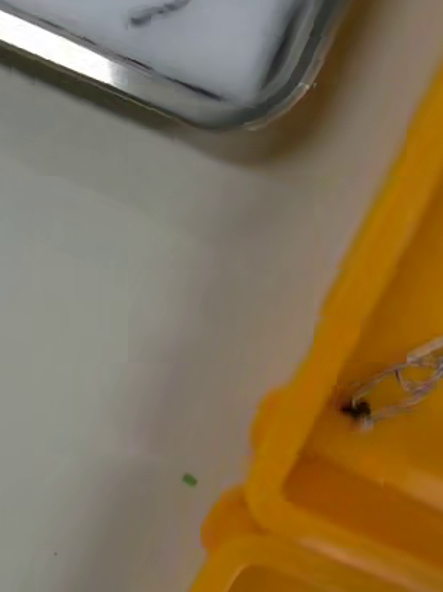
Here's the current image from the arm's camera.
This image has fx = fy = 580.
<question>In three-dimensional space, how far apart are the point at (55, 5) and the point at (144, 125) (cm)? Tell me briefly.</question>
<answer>Approximately 6.5 cm.</answer>
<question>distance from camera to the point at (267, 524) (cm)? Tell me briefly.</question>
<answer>22.7 cm or so.</answer>
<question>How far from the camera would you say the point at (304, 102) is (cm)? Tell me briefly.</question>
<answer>I'd estimate 27.7 cm.</answer>
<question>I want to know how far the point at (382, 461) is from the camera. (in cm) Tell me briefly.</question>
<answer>Close to 29.1 cm.</answer>
